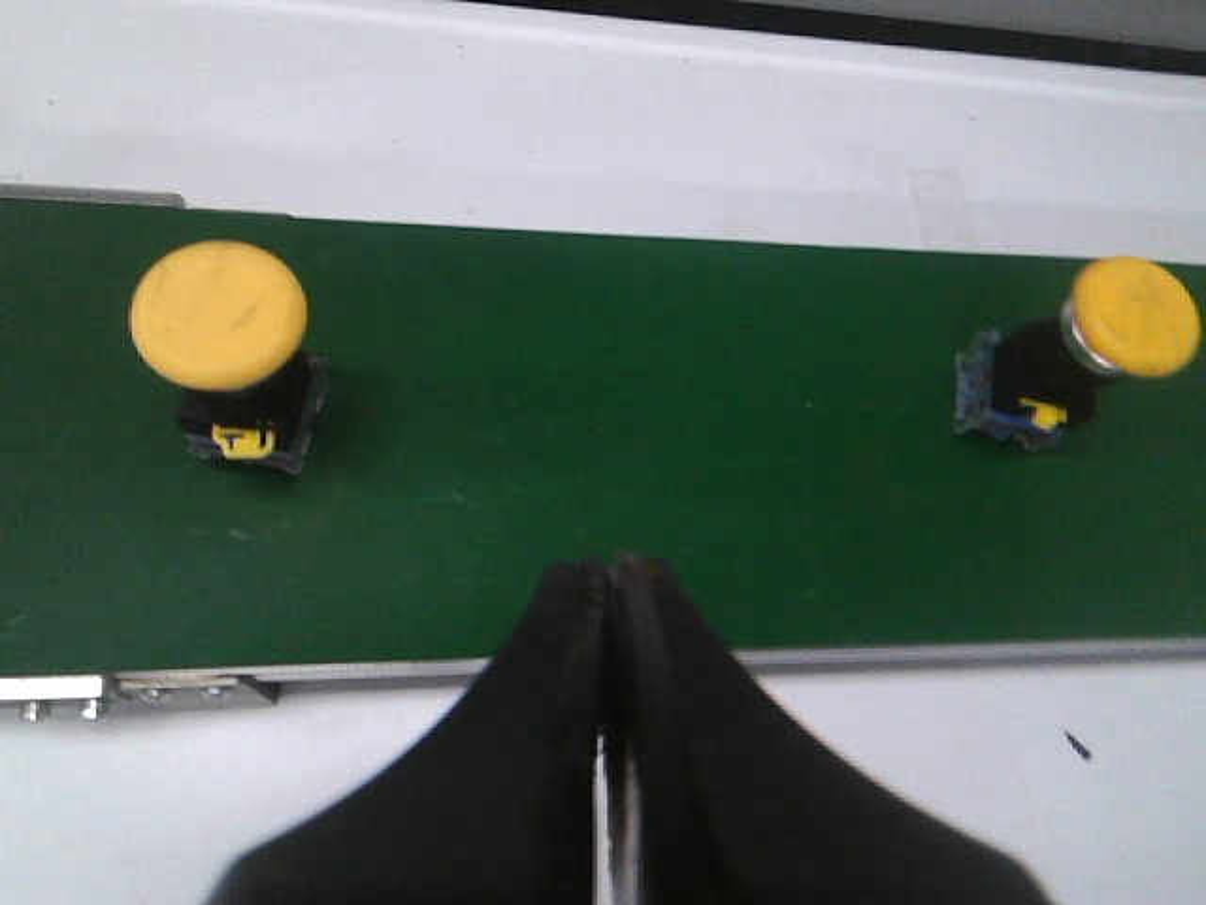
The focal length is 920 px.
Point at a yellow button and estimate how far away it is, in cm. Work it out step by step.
Location: (219, 306)
Opposite edges: (218, 242), (218, 389)
Span in the image = 389 − 242 = 147 px
Physical span ≈ 3.6 cm
Depth = focal length × physical span / span in the image = 920 × 3.6 / 147 = 22.5 cm
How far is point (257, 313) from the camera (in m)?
0.22
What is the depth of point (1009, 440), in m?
0.33
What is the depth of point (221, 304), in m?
0.22
